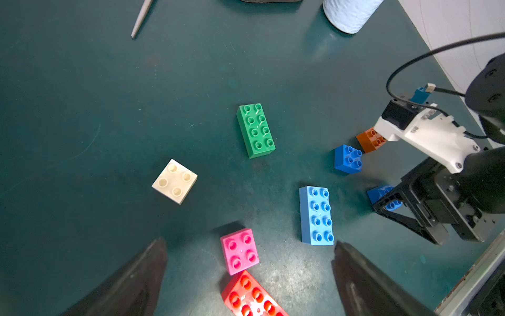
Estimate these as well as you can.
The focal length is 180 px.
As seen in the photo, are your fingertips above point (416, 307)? yes
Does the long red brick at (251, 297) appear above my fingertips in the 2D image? no
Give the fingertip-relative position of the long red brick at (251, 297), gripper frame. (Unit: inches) right: 0.0, down: 4.0, forward: 1.2
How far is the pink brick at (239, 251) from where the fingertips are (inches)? 3.5
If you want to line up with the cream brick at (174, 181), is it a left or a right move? left
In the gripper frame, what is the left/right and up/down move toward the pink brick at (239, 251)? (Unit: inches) left: 0.4, down: 2.8
